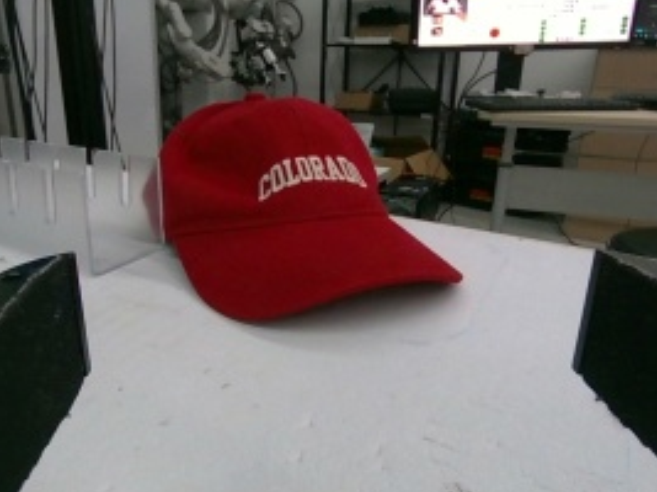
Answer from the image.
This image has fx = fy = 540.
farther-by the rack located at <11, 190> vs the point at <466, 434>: 134mm
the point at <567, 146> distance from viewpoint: 2433mm
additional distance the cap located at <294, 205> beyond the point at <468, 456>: 131mm
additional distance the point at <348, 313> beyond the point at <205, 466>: 115mm
